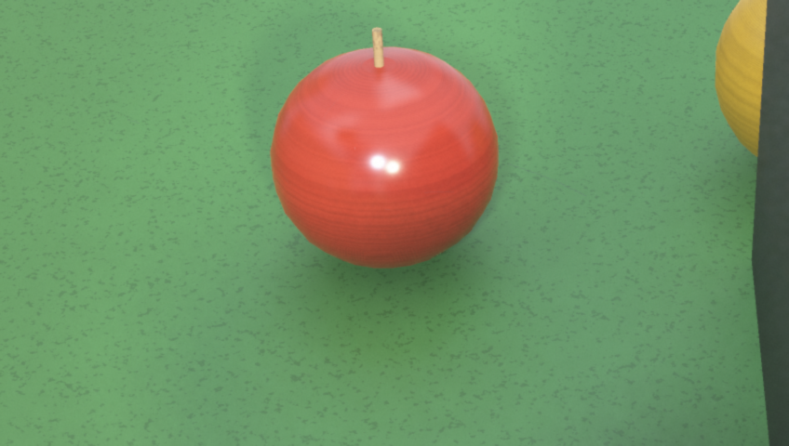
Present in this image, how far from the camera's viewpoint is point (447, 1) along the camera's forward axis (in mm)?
657

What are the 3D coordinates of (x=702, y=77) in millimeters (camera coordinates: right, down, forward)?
(93, -44, 608)

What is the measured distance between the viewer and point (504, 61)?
0.622m

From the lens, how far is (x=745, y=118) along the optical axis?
0.538 m

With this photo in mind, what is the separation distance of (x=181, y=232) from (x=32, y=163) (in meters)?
0.062

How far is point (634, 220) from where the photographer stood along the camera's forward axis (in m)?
0.545

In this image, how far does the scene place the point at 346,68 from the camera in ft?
1.680

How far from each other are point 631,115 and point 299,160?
128 millimetres

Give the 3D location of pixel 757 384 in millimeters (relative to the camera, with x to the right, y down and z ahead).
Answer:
(87, 39, 483)

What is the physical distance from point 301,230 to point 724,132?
0.450ft

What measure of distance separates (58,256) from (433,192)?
111 millimetres

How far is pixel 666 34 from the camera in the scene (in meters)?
0.631

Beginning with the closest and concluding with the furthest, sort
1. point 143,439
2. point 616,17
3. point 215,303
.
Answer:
point 143,439
point 215,303
point 616,17

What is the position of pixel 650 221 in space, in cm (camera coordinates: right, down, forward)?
(6.9, 0.0, 54.4)

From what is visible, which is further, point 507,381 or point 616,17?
point 616,17

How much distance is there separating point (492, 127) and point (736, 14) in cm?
7.8

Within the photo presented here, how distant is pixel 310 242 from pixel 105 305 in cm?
5.6

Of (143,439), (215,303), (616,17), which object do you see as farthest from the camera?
(616,17)

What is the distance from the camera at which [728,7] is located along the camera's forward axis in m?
0.644

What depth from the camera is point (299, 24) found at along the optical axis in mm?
649

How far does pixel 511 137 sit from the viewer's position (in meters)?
0.584

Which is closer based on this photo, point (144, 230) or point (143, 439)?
point (143, 439)

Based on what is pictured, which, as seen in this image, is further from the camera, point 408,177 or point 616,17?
point 616,17
